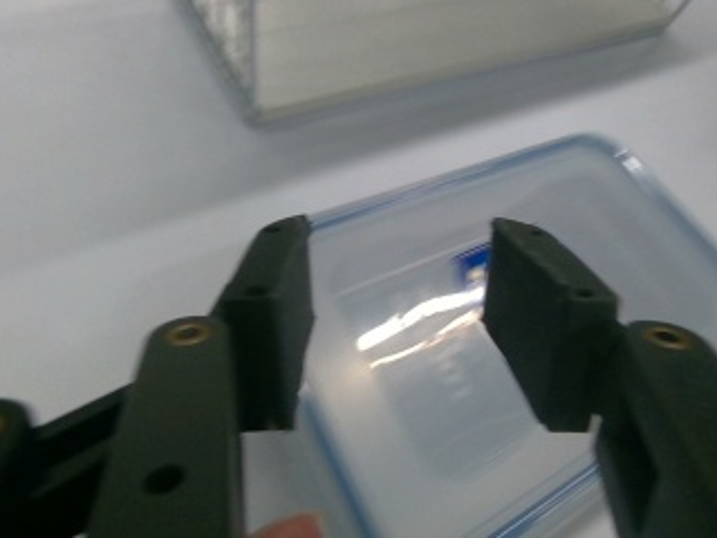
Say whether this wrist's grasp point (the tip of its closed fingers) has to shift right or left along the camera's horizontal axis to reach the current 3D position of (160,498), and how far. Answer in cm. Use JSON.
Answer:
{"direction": "left", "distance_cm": 2.7}

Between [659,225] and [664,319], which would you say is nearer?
[664,319]

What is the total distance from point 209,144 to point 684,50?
1.446 feet

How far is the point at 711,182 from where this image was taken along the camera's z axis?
34.9 cm

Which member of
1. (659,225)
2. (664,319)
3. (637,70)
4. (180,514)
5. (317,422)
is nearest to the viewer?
(180,514)

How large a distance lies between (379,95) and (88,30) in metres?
0.187

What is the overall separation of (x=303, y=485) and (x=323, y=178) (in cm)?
16.3

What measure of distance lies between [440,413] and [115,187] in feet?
0.642

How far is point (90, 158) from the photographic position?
256mm

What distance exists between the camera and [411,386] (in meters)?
0.223

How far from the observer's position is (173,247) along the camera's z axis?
238mm

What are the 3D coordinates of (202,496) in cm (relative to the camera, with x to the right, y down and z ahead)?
(-1.6, 2.3, 4.9)

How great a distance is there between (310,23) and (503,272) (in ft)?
0.984

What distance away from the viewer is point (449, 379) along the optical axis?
0.228m

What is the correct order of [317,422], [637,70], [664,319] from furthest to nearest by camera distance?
[637,70] > [664,319] > [317,422]

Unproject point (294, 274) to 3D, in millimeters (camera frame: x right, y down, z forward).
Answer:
(-13, 1, 97)

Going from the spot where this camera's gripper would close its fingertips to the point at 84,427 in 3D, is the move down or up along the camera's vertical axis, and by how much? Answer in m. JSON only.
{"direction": "down", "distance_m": 0.027}

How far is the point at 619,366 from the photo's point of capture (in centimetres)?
7.4

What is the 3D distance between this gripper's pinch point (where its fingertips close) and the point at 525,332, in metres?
0.034

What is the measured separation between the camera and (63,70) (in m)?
0.284

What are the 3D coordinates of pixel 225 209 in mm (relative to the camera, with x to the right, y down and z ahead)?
(-69, -31, 256)

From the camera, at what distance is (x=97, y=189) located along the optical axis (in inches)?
9.72

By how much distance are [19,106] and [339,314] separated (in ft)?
0.683

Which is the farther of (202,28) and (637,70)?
(637,70)

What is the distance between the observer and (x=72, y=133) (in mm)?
262

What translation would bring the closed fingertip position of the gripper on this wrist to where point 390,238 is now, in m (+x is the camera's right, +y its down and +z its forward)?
(0.011, -0.012, 0.158)

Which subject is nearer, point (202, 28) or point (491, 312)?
point (491, 312)
